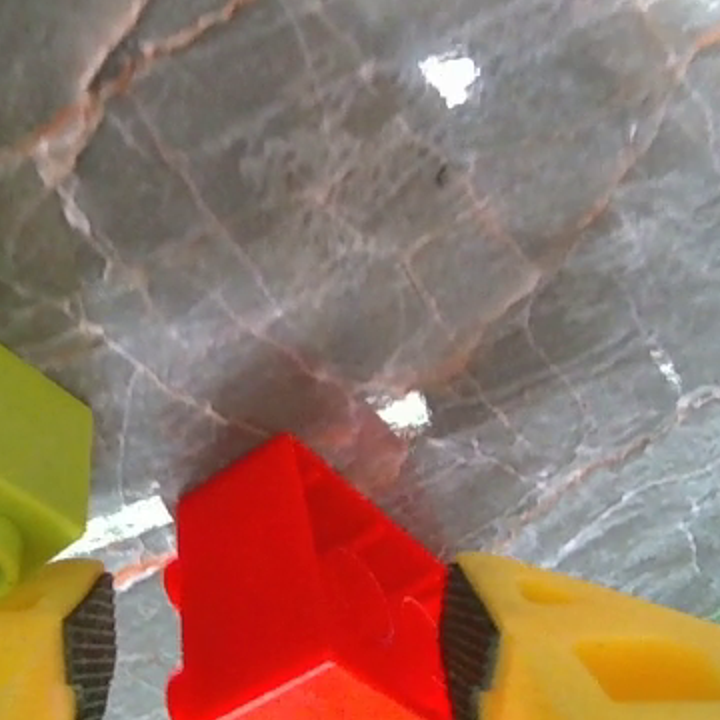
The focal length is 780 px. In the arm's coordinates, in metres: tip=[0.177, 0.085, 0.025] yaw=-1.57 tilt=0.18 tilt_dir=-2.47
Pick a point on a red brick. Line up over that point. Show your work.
Red brick: at (295, 591)
Where the gripper would land: (275, 587)
Offset right in the picture: about 0.001 m
Offset up in the picture: about 0.006 m
Picture right, in the arm's axes = (cos(yaw), sin(yaw)) = (cos(-1.57), sin(-1.57)) = (0.001, -1.000)
Picture up, in the arm's axes = (-sin(yaw), cos(yaw)) = (1.000, 0.001)
Move = offset right * picture right + offset up * picture up = 0.001 * (0.001, -1.000) + 0.006 * (1.000, 0.001) = (0.006, -0.001) m
New position = tip + move = (0.177, 0.085) + (0.006, -0.001) = (0.183, 0.084) m
Distance to move = sqrt(0.006^2 + (-0.001)^2) = 0.006 m
Lined up already (within 0.02 m)? 0.006 < 0.02, so yes
